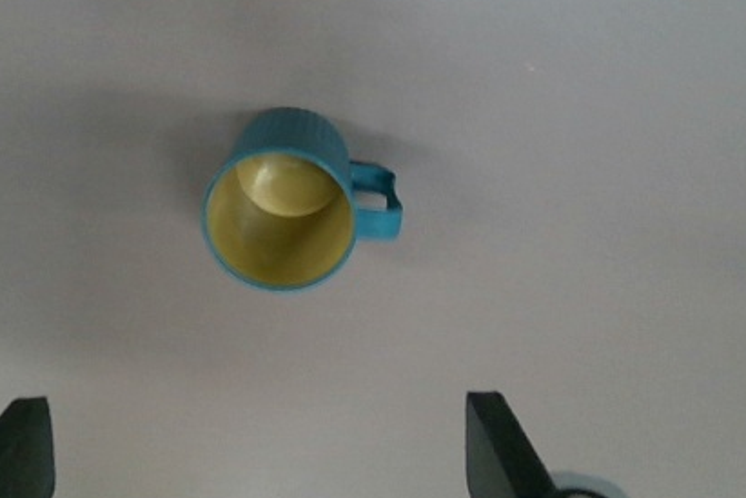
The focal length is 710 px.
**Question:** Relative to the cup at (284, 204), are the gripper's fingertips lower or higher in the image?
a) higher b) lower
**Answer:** b

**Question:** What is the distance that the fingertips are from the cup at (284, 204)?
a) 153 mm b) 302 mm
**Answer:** b

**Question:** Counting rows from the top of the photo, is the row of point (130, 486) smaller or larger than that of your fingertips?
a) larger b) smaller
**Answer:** a

